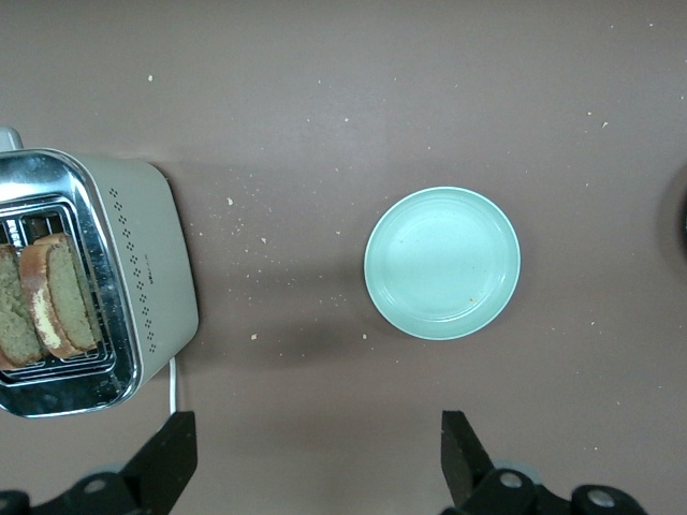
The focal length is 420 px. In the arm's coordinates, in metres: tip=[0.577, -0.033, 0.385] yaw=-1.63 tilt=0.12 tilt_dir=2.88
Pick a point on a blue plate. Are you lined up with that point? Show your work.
Blue plate: pixel (442, 254)
Spot straight below the gripper: (346, 249)
Gap right in the image ≈ 0.126 m
Gap up in the image ≈ -0.009 m
Image right, in the arm's axes = (cos(yaw), sin(yaw)) = (cos(-1.63), sin(-1.63)) = (-0.059, -0.998)
Image up, in the arm's axes = (-sin(yaw), cos(yaw)) = (0.998, -0.059)
Move = gap right × image right + gap up × image up = 0.126 × (-0.059, -0.998) + (-0.009) × (0.998, -0.059) = (-0.016, -0.125) m
New position = tip + move = (0.577, -0.033) + (-0.016, -0.125) = (0.561, -0.158) m
Distance to move = √((-0.016)² + (-0.125)²) = 0.126 m
Lined up (within 0.02 m)? 0.126 ≥ 0.02, so no
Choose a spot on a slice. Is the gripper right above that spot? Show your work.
Slice: pixel (54, 279)
Spot straight below the gripper: (346, 249)
Gap right in the image ≈ -0.228 m
Gap up in the image ≈ 0.018 m (as if seen from straight overhead; perspective puts the point's pixel below the landing spot)
Image right, in the arm's axes = (cos(yaw), sin(yaw)) = (cos(-1.63), sin(-1.63)) = (-0.059, -0.998)
Image up, in the arm's axes = (-sin(yaw), cos(yaw)) = (0.998, -0.059)
Move = gap right × image right + gap up × image up = -0.228 × (-0.059, -0.998) + 0.018 × (0.998, -0.059) = (0.031, 0.226) m
New position = tip + move = (0.577, -0.033) + (0.031, 0.226) = (0.608, 0.193) m
Distance to move = √(0.031² + 0.226²) = 0.228 m
Lined up (within 0.02 m)? 0.228 ≥ 0.02, so no
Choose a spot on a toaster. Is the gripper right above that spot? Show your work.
Toaster: pixel (113, 204)
Spot straight below the gripper: (346, 249)
Gap right in the image ≈ -0.213 m
Gap up in the image ≈ 0.073 m
Image right, in the arm's axes = (cos(yaw), sin(yaw)) = (cos(-1.63), sin(-1.63)) = (-0.059, -0.998)
Image up, in the arm's axes = (-sin(yaw), cos(yaw)) = (0.998, -0.059)
Move = gap right × image right + gap up × image up = -0.213 × (-0.059, -0.998) + 0.073 × (0.998, -0.059) = (0.085, 0.208) m
New position = tip + move = (0.577, -0.033) + (0.085, 0.208) = (0.662, 0.175) m
Distance to move = √(0.085² + 0.208²) = 0.225 m
Lined up (within 0.02 m)? 0.225 ≥ 0.02, so no
